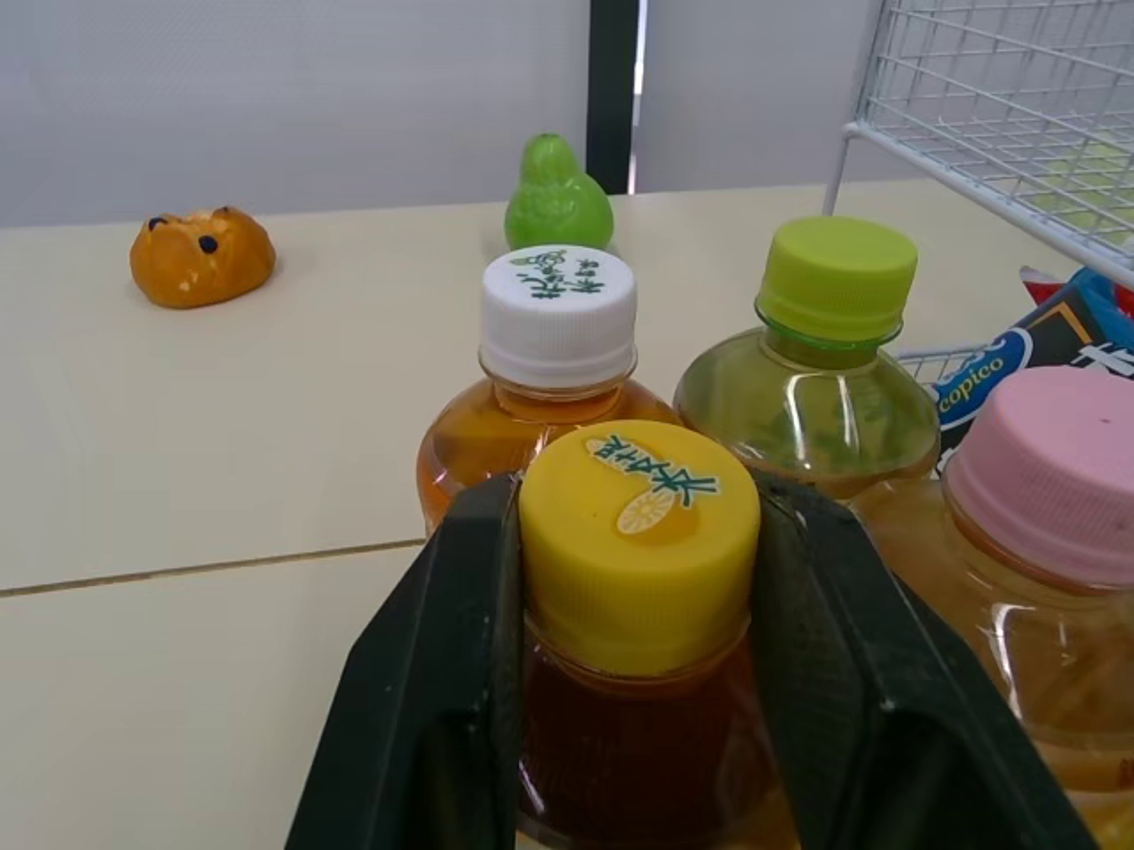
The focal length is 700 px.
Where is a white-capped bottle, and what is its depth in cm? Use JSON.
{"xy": [559, 317], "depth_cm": 12.0}
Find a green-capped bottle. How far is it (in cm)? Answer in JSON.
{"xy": [835, 285], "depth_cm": 13.7}
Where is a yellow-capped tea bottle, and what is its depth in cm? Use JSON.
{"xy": [638, 532], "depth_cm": 8.1}
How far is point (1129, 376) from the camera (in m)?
0.198
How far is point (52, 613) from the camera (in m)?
0.242
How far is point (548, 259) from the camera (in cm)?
13.3
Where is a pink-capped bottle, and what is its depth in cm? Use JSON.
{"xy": [1064, 468], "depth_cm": 9.0}
